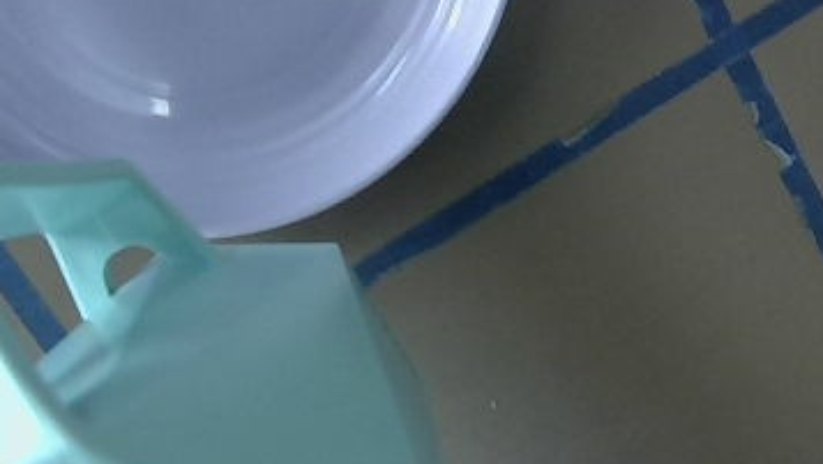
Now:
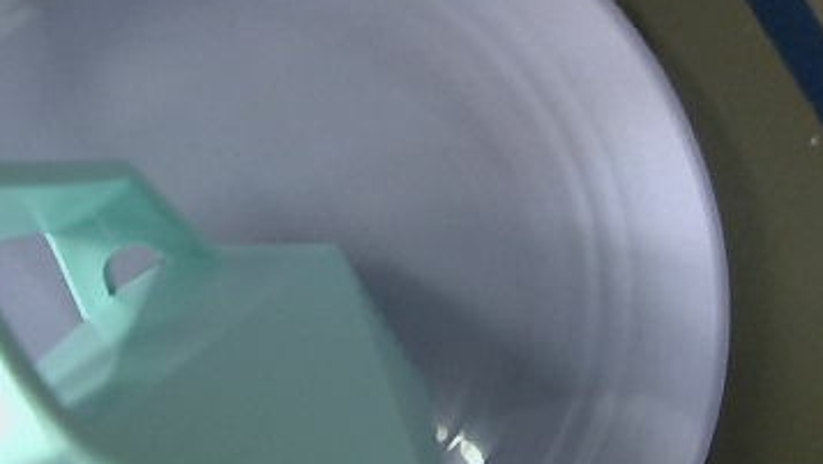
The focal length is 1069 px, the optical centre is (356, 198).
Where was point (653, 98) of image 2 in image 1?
out of view
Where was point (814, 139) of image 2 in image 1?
out of view
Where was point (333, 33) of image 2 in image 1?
out of view
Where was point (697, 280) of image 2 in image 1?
out of view
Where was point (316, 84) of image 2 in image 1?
out of view
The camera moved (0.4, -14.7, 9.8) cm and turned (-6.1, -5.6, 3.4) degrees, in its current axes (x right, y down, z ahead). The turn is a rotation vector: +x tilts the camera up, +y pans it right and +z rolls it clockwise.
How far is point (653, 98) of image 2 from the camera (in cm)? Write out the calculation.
Same point in image 1: out of view, so can't triangulate
Estimated depth: about 19.2 cm
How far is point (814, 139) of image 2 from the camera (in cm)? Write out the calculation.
Same point in image 1: out of view, so can't triangulate
Estimated depth: about 21.8 cm
